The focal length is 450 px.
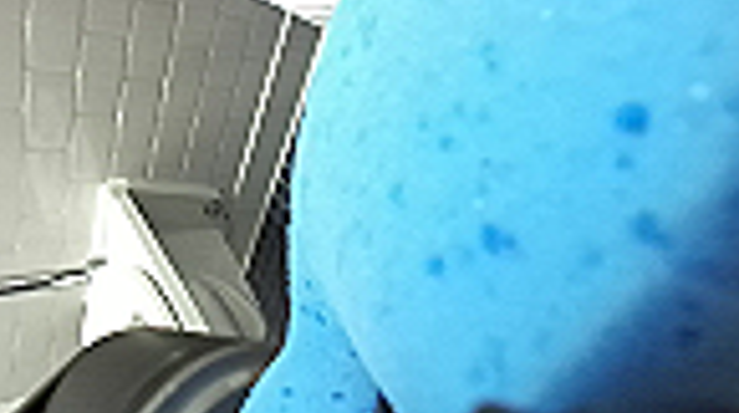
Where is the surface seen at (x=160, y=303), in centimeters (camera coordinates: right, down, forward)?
(-43.7, 20.2, 91.3)

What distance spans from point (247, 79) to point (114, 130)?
30.4 cm

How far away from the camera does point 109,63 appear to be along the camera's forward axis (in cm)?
82.1

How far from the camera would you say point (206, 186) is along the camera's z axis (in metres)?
1.12

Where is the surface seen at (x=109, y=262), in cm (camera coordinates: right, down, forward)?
(-59.4, 12.8, 99.1)

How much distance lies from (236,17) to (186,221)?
0.51 metres

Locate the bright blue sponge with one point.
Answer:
(547, 186)

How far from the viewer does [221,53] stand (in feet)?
3.09

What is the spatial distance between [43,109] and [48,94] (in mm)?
32

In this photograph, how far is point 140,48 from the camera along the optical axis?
0.84 metres

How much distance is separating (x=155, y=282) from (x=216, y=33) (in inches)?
21.17

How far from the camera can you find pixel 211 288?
1.04 meters

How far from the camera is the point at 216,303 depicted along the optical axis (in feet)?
3.40

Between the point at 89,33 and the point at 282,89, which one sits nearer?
the point at 89,33

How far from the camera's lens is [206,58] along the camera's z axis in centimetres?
92.9

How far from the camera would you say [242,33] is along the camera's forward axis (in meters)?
0.94

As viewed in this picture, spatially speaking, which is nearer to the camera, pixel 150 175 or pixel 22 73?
pixel 22 73
